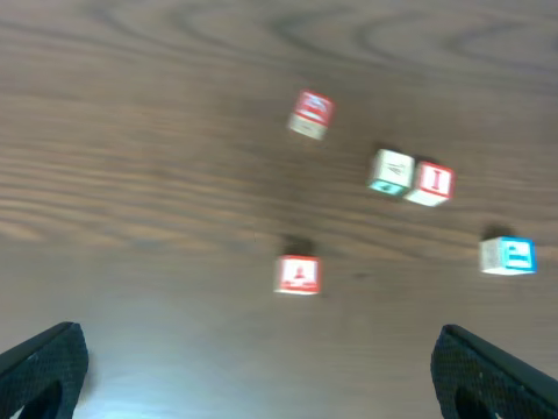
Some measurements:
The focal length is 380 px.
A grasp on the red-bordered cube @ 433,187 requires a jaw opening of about 3.6 centimeters.
